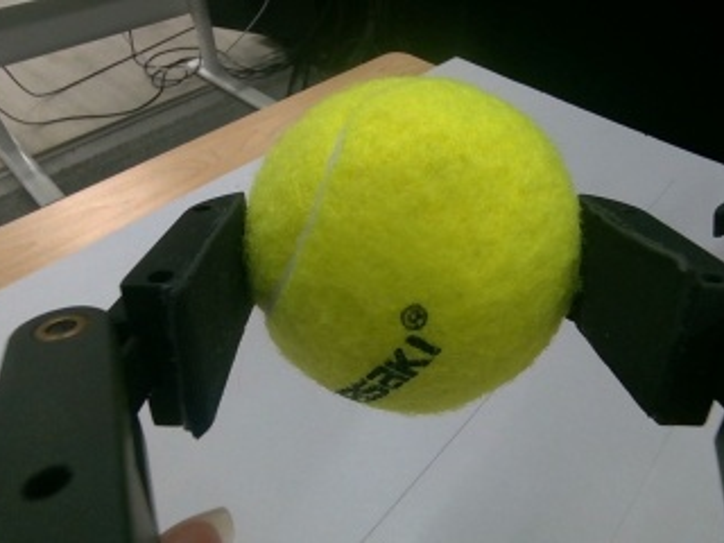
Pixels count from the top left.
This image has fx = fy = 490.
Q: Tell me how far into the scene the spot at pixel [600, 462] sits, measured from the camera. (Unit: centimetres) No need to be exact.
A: 27
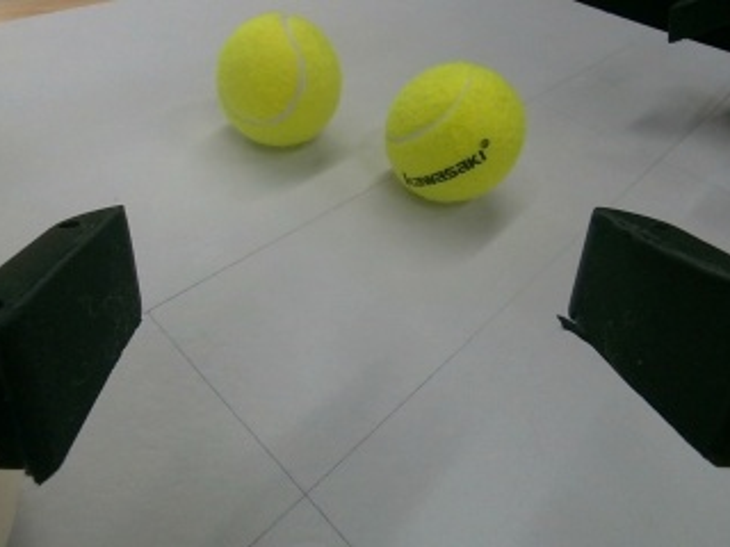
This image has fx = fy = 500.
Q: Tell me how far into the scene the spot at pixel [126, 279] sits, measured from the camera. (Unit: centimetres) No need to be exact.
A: 9
